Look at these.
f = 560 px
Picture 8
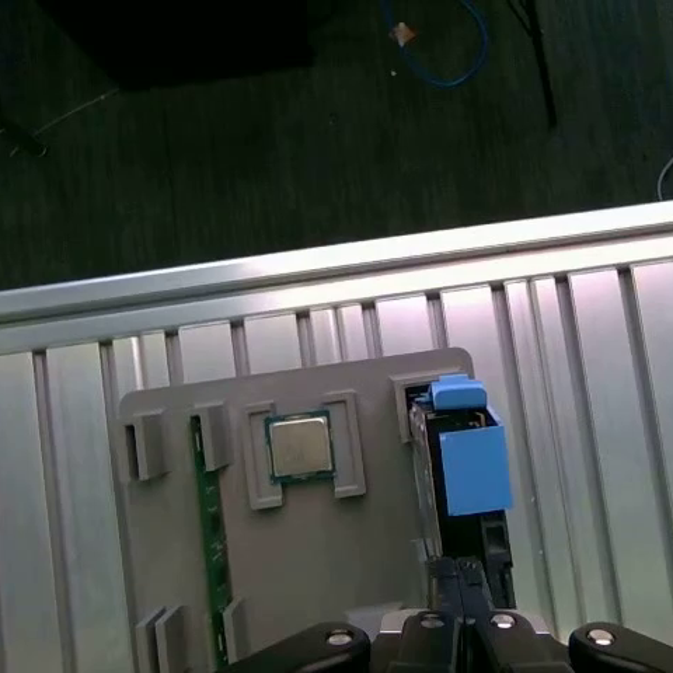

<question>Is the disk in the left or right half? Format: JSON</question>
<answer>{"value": "right"}</answer>
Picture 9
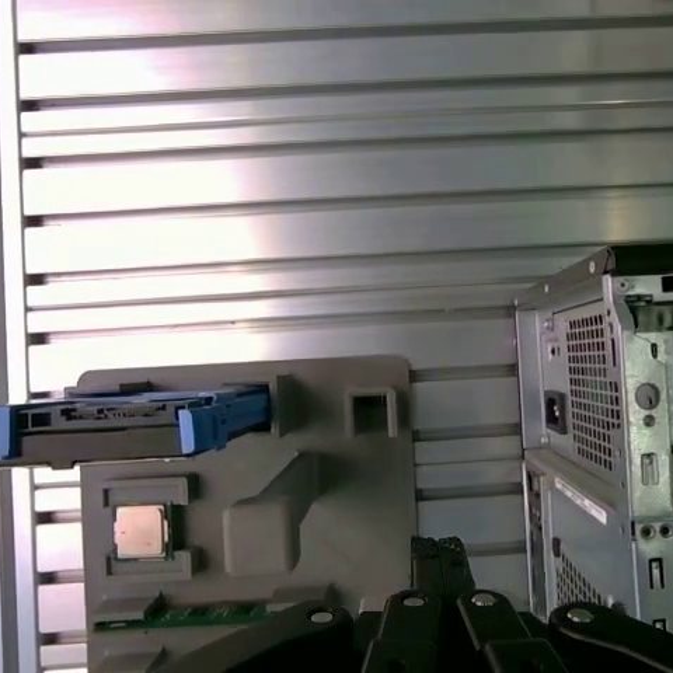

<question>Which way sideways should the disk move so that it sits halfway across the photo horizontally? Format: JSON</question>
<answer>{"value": "right"}</answer>
